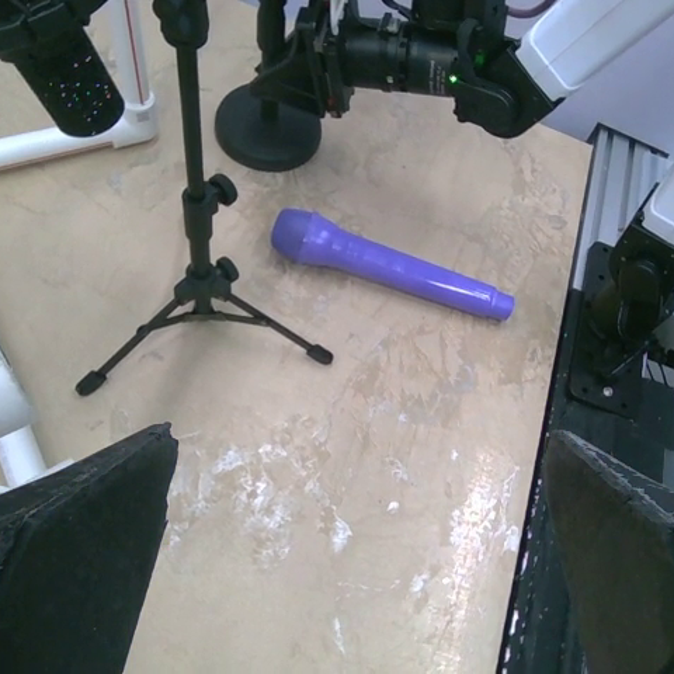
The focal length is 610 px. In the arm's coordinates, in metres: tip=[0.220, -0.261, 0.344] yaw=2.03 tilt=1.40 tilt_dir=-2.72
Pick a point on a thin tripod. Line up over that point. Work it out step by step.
Thin tripod: at (187, 34)
Where the gripper would land: (292, 617)
Error right in the picture ~ -0.077 m
Error up in the picture ~ 0.196 m
Picture right, in the arm's axes = (cos(yaw), sin(yaw)) = (cos(2.03), sin(2.03)) = (-0.443, 0.896)
Picture up, in the arm's axes = (-sin(yaw), cos(yaw)) = (-0.896, -0.443)
Move = error right * picture right + error up * picture up = -0.077 * (-0.443, 0.896) + 0.196 * (-0.896, -0.443) = (-0.142, -0.156) m
Target = tip + move = (0.220, -0.261) + (-0.142, -0.156) = (0.078, -0.417) m
Length of the move = sqrt((-0.142)**2 + (-0.156)**2) = 0.211 m
Lined up before moving (within 0.02 m)? 0.211 >= 0.02, so no
